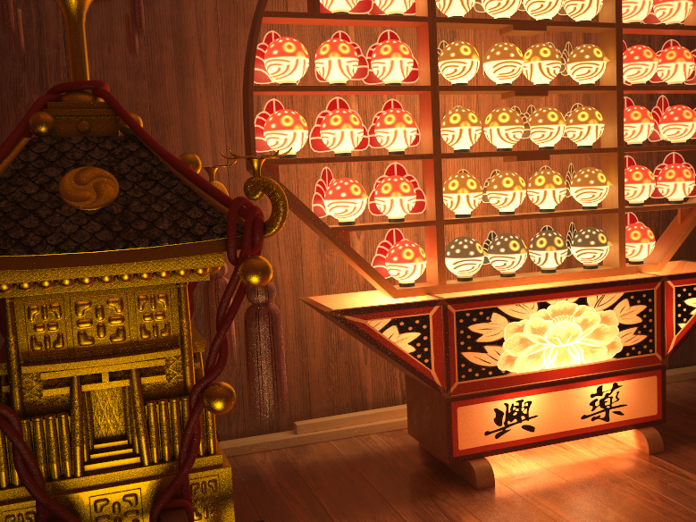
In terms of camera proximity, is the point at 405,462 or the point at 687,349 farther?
the point at 687,349

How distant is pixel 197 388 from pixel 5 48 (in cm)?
197

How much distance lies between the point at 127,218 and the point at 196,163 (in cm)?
16

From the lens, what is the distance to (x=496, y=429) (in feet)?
8.56

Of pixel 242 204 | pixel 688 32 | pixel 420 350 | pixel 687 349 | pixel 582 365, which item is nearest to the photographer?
pixel 242 204

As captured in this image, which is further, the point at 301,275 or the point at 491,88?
the point at 301,275

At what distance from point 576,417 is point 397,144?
1.13m

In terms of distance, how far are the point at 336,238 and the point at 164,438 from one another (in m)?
1.25

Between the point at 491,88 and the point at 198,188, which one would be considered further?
the point at 491,88

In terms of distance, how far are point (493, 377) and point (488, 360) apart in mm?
62

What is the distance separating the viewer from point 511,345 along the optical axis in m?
2.60

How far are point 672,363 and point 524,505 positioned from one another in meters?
1.72

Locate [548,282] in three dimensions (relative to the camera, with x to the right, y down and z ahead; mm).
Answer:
(711, 75, 2766)

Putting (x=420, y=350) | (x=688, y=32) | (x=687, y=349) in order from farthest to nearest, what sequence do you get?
1. (x=687, y=349)
2. (x=688, y=32)
3. (x=420, y=350)

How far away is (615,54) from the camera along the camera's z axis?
2781 mm

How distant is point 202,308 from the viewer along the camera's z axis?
9.96 feet

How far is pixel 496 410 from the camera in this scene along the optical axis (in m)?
2.60

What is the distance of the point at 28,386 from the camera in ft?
4.33

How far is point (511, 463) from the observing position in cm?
273

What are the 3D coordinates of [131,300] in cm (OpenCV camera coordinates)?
(-36, 7, 136)

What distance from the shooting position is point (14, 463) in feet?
4.03

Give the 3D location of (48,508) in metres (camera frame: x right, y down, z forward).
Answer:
(-0.46, 0.38, 1.24)

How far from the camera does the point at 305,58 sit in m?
2.44
